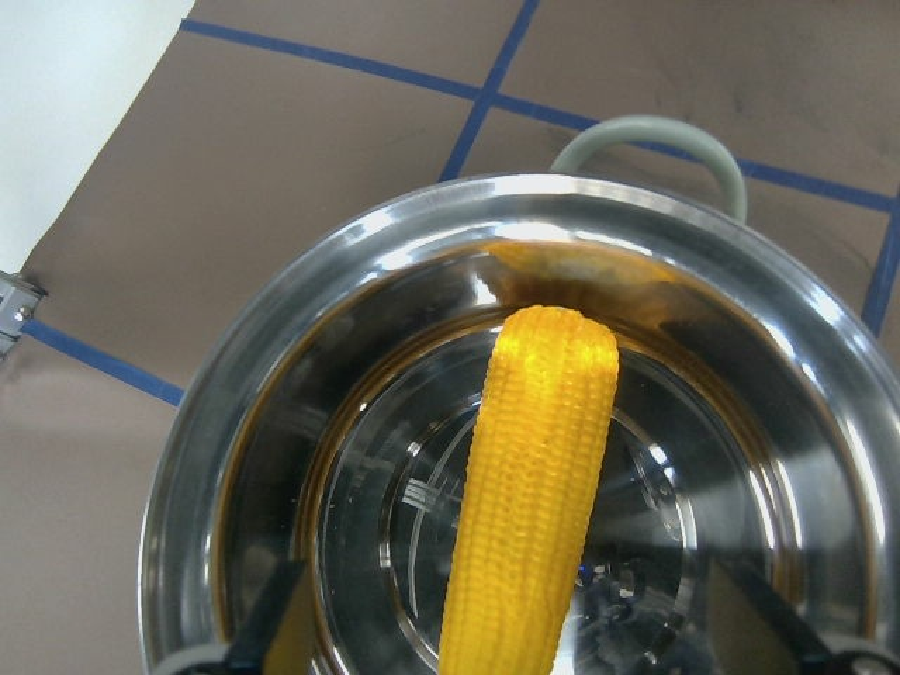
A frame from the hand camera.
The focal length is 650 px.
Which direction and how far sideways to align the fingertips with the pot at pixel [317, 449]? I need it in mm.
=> left: 69 millimetres
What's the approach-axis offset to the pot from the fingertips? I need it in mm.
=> 111 millimetres
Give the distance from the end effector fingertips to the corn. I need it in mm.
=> 81 millimetres
